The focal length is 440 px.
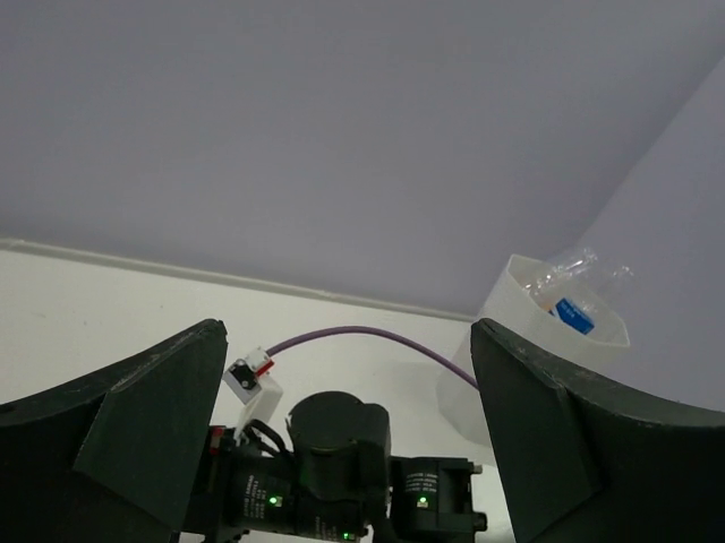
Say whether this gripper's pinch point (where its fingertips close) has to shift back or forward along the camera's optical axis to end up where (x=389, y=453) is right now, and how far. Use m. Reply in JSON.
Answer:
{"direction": "forward", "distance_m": 0.168}

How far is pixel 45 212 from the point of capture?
69.2cm

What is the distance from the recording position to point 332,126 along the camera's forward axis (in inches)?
28.61

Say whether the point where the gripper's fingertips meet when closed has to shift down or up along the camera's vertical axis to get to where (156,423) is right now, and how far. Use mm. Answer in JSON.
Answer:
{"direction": "down", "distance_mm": 17}

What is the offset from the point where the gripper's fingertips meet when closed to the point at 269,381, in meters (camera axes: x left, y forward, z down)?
(0.080, 0.245, 0.076)

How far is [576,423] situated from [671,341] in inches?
36.79

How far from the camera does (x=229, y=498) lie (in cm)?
34.0

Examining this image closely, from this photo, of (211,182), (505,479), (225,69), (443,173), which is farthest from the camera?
(443,173)

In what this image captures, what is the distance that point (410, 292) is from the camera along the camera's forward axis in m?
1.02

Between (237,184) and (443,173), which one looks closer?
(237,184)

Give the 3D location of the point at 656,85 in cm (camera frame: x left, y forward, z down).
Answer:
(-55.7, 83.9, -36.9)

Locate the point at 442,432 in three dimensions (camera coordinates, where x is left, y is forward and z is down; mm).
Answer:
(-130, 749, 262)

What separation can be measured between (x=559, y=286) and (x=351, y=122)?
45.7 cm

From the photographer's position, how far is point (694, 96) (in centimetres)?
86.5

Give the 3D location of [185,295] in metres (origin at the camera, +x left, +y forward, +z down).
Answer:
(0.304, 0.744, 0.030)

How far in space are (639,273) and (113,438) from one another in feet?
3.37

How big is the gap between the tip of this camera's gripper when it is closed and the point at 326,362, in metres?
0.63

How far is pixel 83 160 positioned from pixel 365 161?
1.451 feet

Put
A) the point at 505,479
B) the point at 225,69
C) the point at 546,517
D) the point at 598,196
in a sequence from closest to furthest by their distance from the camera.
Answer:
the point at 546,517, the point at 505,479, the point at 225,69, the point at 598,196

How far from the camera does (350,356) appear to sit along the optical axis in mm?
801

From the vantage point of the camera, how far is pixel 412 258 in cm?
96.0

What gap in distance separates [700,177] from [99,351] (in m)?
1.06

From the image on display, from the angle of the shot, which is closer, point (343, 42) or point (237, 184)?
point (343, 42)

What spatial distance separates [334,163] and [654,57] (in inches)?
24.24

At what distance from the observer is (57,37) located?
558 millimetres

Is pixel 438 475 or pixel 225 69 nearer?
pixel 438 475

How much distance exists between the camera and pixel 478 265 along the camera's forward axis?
40.43 inches
